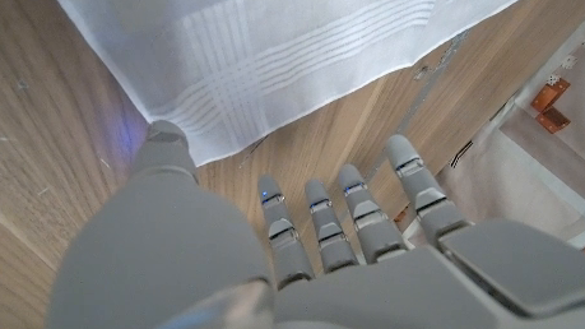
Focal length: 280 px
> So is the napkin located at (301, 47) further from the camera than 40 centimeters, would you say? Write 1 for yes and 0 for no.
0
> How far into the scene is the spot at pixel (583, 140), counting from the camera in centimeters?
42.0
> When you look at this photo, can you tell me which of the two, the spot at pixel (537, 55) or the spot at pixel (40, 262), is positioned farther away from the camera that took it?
spot at pixel (537, 55)
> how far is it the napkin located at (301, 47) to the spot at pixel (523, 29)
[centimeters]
28.8
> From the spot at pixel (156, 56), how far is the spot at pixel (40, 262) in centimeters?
17.6
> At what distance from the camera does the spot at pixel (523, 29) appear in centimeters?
32.8
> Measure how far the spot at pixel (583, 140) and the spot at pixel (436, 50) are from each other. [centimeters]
32.3
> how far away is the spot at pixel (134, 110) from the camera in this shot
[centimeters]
15.6
